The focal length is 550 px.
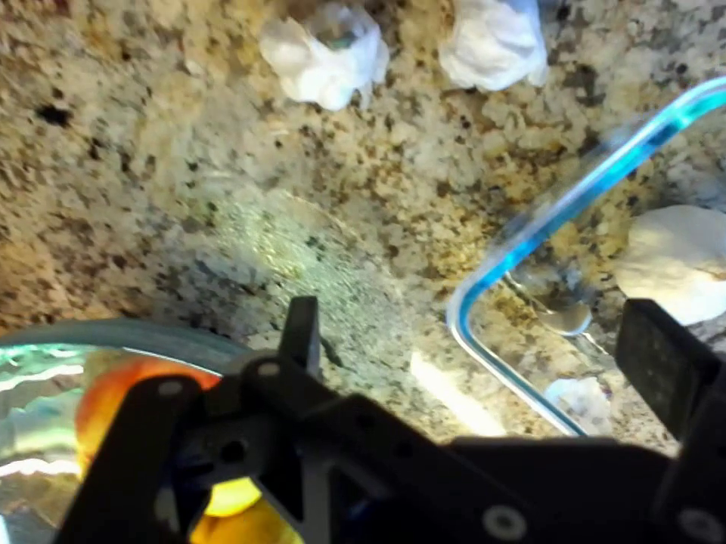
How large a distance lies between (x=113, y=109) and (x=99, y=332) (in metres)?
0.123

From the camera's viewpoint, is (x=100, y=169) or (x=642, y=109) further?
(x=100, y=169)

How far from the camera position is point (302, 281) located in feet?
1.090

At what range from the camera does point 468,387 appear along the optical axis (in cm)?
35.9

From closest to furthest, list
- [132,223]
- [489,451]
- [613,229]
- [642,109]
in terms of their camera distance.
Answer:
[489,451]
[642,109]
[613,229]
[132,223]

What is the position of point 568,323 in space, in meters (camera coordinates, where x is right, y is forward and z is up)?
(0.114, 0.308, -0.028)

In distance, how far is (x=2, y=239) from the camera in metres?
0.338

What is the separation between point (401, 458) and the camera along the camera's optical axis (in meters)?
0.084

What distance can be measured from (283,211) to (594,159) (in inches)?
6.58

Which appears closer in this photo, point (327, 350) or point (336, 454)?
point (336, 454)

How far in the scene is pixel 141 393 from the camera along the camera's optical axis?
0.346 feet

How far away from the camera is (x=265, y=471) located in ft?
0.383

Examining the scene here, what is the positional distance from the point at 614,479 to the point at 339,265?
246 millimetres

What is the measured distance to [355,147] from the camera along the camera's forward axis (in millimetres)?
290

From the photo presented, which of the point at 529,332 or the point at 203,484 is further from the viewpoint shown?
the point at 529,332

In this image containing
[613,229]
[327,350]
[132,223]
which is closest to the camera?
[613,229]

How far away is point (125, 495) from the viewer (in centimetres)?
8.2

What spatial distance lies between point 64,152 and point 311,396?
26.9 cm

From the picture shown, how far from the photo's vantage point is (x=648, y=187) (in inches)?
11.24

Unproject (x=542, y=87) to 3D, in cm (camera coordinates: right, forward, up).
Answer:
(8.7, 26.8, 8.9)

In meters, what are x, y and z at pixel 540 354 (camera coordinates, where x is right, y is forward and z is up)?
(0.109, 0.339, -0.051)

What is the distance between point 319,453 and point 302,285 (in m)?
0.244
